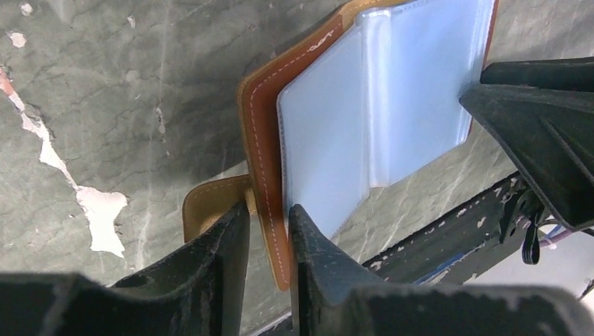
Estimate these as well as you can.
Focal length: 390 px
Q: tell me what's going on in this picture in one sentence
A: black gripper fingers are around a brown, stitched wallet-like item with a pale lining, on a grey marbled surface.
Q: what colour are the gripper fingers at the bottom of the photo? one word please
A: black
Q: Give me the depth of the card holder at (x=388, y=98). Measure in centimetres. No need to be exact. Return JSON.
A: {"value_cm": 18}
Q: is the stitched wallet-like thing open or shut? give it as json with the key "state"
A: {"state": "open"}
